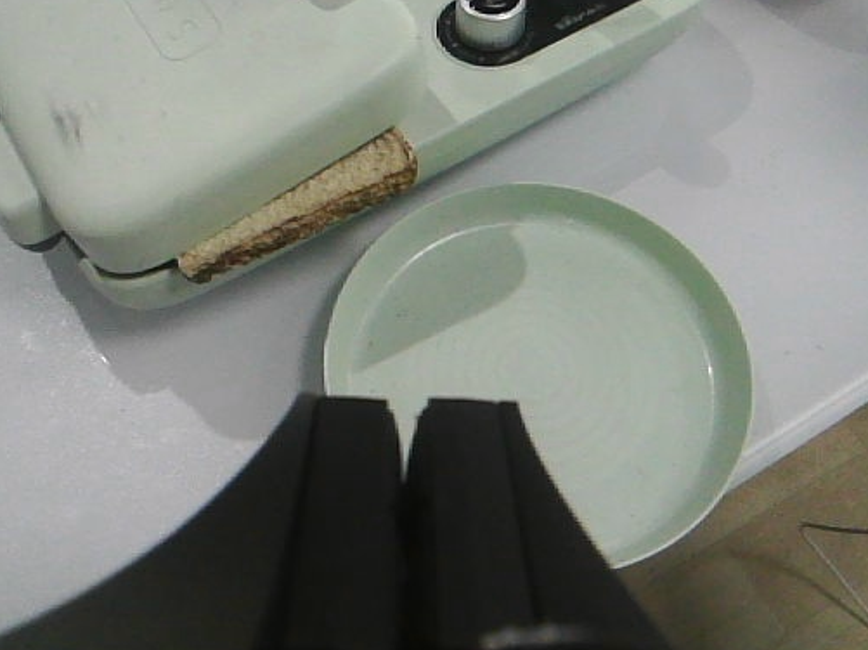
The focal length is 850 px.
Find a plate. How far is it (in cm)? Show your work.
Location: (541, 299)
Edge pixels: (375, 244), (739, 455)
Size in the image = √((739 - 375)² + (455 - 244)²) = 421 px
True size ≈ 18.2 cm
Distance from the camera = focal length × true size / size in the image = 850 × 18.2 / 421 = 36.7 cm
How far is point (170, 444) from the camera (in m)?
0.38
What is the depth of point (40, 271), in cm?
42.1
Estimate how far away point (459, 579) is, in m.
0.08
